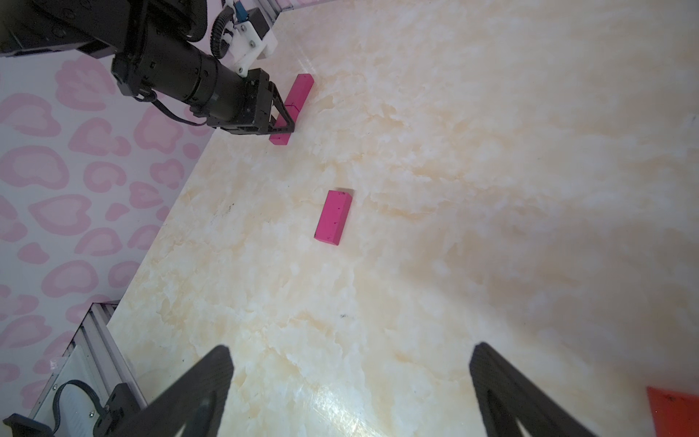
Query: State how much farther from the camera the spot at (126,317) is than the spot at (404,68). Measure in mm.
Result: About 92 mm.
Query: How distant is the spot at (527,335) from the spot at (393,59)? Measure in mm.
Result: About 352 mm.
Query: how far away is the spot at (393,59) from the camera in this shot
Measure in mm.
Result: About 357 mm.
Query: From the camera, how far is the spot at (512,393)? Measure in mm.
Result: About 72 mm.
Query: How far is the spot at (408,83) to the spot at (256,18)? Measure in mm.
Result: About 208 mm.
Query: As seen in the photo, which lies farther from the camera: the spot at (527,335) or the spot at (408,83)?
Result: The spot at (408,83).
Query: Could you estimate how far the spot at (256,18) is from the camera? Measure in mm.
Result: About 306 mm.
